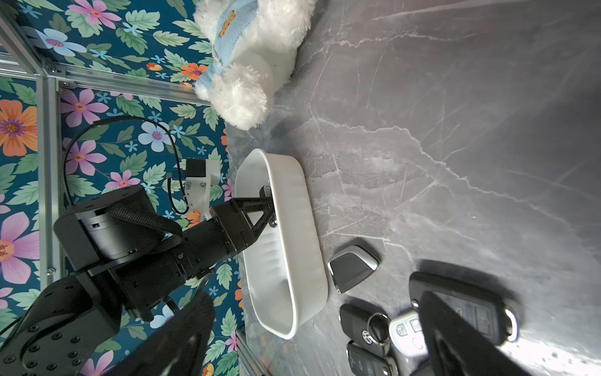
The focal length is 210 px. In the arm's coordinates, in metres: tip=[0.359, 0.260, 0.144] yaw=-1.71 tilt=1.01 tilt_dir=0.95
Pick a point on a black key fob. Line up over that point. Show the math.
Black key fob: pixel (469, 309)
Spot straight below the gripper: (443, 245)
Error right in the picture ≈ 0.023 m
Error up in the picture ≈ -0.035 m
Picture right, in the arm's axes = (cos(yaw), sin(yaw)) = (cos(-1.71), sin(-1.71)) = (-0.139, -0.990)
Picture up, in the arm's axes = (-sin(yaw), cos(yaw)) = (0.990, -0.139)
Move = error right * picture right + error up * picture up = 0.023 * (-0.139, -0.990) + (-0.035) * (0.990, -0.139) = (-0.038, -0.018) m
Target = tip + move = (0.359, 0.260) + (-0.038, -0.018) = (0.321, 0.242) m
Length of the move = sqrt((-0.038)^2 + (-0.018)^2) = 0.042 m
Lined up before the move (within 0.02 m)? 0.042 >= 0.02, so no
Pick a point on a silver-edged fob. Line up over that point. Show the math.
Silver-edged fob: pixel (352, 267)
Spot straight below the gripper: (443, 245)
Error right in the picture ≈ -0.085 m
Error up in the picture ≈ -0.045 m
Picture right, in the arm's axes = (cos(yaw), sin(yaw)) = (cos(-1.71), sin(-1.71)) = (-0.139, -0.990)
Picture up, in the arm's axes = (-sin(yaw), cos(yaw)) = (0.990, -0.139)
Move = error right * picture right + error up * picture up = -0.085 * (-0.139, -0.990) + (-0.045) * (0.990, -0.139) = (-0.033, 0.090) m
Target = tip + move = (0.359, 0.260) + (-0.033, 0.090) = (0.326, 0.350) m
Length of the move = sqrt((-0.033)^2 + 0.090^2) = 0.096 m
Lined up before the move (within 0.02 m)? 0.096 >= 0.02, so no
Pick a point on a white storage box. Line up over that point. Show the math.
White storage box: pixel (302, 228)
Spot straight below the gripper: (443, 245)
Error right in the picture ≈ -0.156 m
Error up in the picture ≈ -0.017 m, ignoring height (the point only appears above the landing spot because of the viewpoint)
Picture right, in the arm's axes = (cos(yaw), sin(yaw)) = (cos(-1.71), sin(-1.71)) = (-0.139, -0.990)
Picture up, in the arm's axes = (-sin(yaw), cos(yaw)) = (0.990, -0.139)
Move = error right * picture right + error up * picture up = -0.156 * (-0.139, -0.990) + (-0.017) * (0.990, -0.139) = (0.005, 0.157) m
Target = tip + move = (0.359, 0.260) + (0.005, 0.157) = (0.364, 0.417) m
Length of the move = sqrt(0.005^2 + 0.157^2) = 0.157 m
Lined up before the move (within 0.02 m)? 0.157 >= 0.02, so no
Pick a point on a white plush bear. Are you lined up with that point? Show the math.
White plush bear: pixel (247, 65)
Spot straight below the gripper: (443, 245)
Error right in the picture ≈ -0.154 m
Error up in the picture ≈ 0.160 m
Picture right, in the arm's axes = (cos(yaw), sin(yaw)) = (cos(-1.71), sin(-1.71)) = (-0.139, -0.990)
Picture up, in the arm's axes = (-sin(yaw), cos(yaw)) = (0.990, -0.139)
Move = error right * picture right + error up * picture up = -0.154 * (-0.139, -0.990) + 0.160 * (0.990, -0.139) = (0.180, 0.130) m
Target = tip + move = (0.359, 0.260) + (0.180, 0.130) = (0.539, 0.390) m
Length of the move = sqrt(0.180^2 + 0.130^2) = 0.222 m
Lined up (within 0.02 m)? 0.222 >= 0.02, so no
